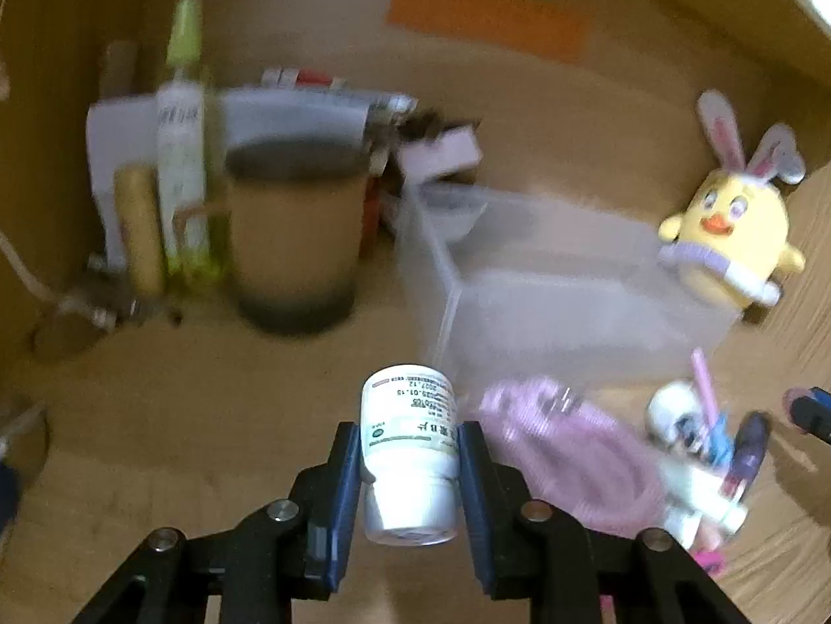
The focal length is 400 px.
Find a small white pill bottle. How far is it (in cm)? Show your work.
Location: (408, 454)
Edges: (360, 457), (457, 453)
Span in the image = √((457 − 360)² + (457 − 453)²) = 97 px
Physical span ≈ 2.6 cm
Distance = focal length × physical span ÷ span in the image = 400 × 2.6 ÷ 97 = 10.7 cm
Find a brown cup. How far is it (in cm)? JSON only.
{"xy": [297, 237], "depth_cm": 21.3}
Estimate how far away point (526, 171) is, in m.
0.416
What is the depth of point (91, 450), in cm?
16.3
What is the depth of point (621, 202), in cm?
44.8
